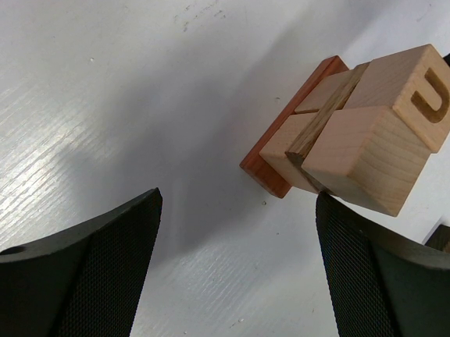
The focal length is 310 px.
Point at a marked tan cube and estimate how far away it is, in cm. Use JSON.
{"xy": [367, 157], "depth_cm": 10.4}
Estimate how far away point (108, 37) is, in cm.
15.0
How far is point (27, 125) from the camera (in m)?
0.140
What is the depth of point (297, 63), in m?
0.190
